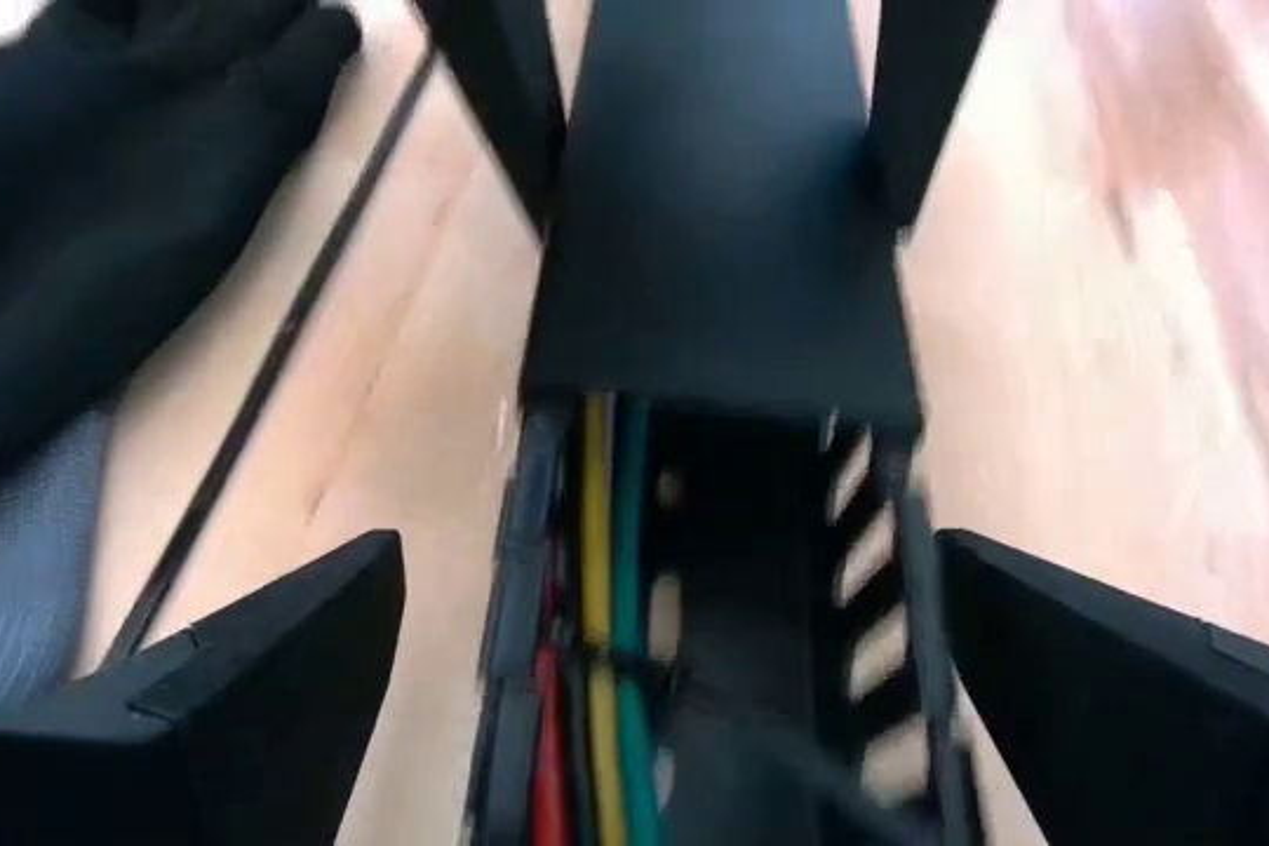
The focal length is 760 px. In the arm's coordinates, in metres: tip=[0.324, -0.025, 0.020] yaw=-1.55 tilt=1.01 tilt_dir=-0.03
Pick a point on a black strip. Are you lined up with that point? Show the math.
Black strip: at (203, 504)
Spot straight below the gripper: (678, 563)
Error right in the picture ~ -0.081 m
Error up in the picture ~ 0.021 m
Picture right, in the arm's axes = (cos(yaw), sin(yaw)) = (cos(-1.55), sin(-1.55)) = (0.021, -1.000)
Picture up, in the arm's axes = (-sin(yaw), cos(yaw)) = (1.000, 0.021)
Move = error right * picture right + error up * picture up = -0.081 * (0.021, -1.000) + 0.021 * (1.000, 0.021) = (0.019, 0.081) m
Goal = tip + move = (0.324, -0.025) + (0.019, 0.081) = (0.343, 0.056) m
Length of the move = sqrt(0.019**2 + 0.081**2) = 0.083 m
Lined up (within 0.02 m)? 0.083 >= 0.02, so no
